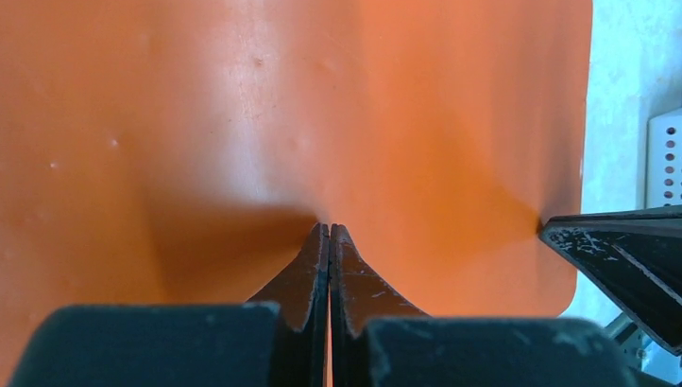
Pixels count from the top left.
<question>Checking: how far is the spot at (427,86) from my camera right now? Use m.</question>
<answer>~0.172 meters</answer>
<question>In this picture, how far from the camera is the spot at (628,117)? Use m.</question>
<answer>~0.448 meters</answer>
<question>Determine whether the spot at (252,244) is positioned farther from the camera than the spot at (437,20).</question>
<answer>no</answer>
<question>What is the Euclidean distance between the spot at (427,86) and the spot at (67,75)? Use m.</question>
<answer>~0.129 meters</answer>
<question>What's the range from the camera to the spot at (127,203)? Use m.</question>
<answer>~0.115 meters</answer>
